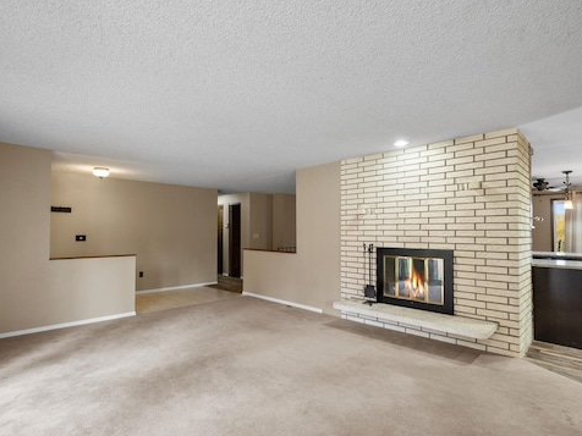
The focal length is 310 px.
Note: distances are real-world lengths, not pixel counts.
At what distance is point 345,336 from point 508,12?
356 cm

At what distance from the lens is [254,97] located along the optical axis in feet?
8.78

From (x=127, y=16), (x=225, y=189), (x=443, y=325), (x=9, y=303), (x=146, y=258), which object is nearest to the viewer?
(x=127, y=16)

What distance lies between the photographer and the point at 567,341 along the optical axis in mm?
3631

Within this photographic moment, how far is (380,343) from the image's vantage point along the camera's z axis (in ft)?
12.3

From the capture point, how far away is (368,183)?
15.6ft

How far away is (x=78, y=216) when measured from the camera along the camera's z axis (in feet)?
21.0

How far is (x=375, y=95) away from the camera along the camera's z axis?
8.65ft

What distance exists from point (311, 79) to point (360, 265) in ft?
10.2

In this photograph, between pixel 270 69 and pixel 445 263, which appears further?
pixel 445 263

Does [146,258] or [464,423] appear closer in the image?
[464,423]

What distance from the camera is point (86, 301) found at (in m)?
4.78

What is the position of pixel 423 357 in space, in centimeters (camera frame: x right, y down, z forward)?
(144, 151, 332)

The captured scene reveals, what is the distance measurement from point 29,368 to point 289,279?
3.75 meters

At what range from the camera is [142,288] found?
7122 mm

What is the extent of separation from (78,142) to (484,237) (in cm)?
513

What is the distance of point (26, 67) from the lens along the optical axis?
2.23 metres

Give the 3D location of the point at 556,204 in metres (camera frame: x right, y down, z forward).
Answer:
(6.95, -0.33, 8.10)

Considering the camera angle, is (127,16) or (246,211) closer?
(127,16)

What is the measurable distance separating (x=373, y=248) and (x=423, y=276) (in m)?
0.82

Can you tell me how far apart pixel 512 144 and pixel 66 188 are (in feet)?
24.4

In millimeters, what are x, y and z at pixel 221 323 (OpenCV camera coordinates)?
(-1018, 1571, 4636)

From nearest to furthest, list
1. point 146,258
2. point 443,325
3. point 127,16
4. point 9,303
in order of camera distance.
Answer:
point 127,16
point 443,325
point 9,303
point 146,258
